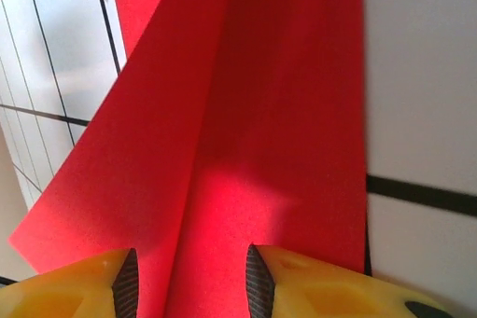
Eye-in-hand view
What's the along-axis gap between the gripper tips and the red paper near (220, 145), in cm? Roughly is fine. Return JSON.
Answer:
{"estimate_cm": 2}
